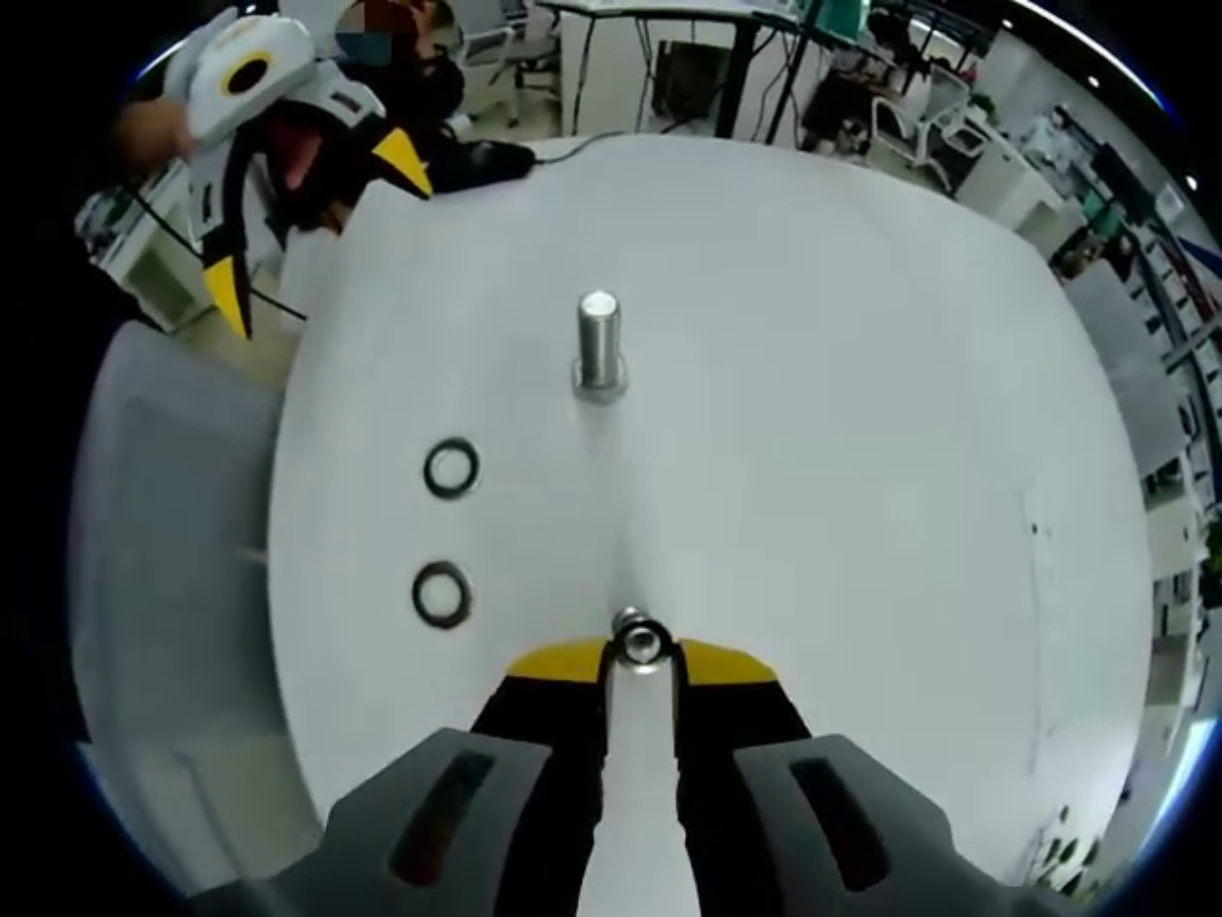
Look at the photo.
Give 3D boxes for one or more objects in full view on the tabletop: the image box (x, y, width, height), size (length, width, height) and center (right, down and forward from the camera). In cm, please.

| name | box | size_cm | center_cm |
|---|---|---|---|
| silver metal bolt | [575, 290, 53, 113] | [2.7, 2.1, 6.6] | [-0.6, -5.1, 19.7] |

